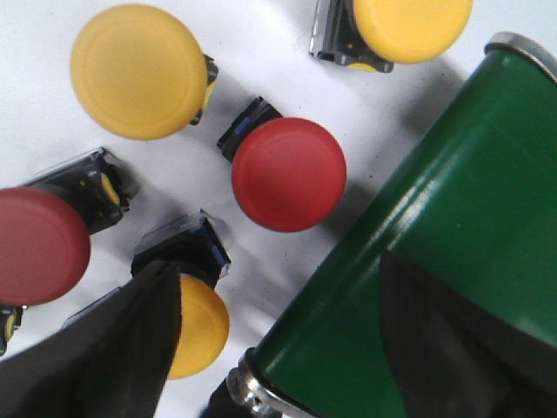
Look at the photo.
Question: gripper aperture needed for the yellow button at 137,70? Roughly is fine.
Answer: Approx. 4 centimeters

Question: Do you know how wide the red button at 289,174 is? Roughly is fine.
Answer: Approx. 4 centimeters

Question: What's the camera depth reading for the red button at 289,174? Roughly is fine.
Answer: Approx. 14 centimeters

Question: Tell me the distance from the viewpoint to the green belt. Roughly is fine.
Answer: Approx. 16 centimeters

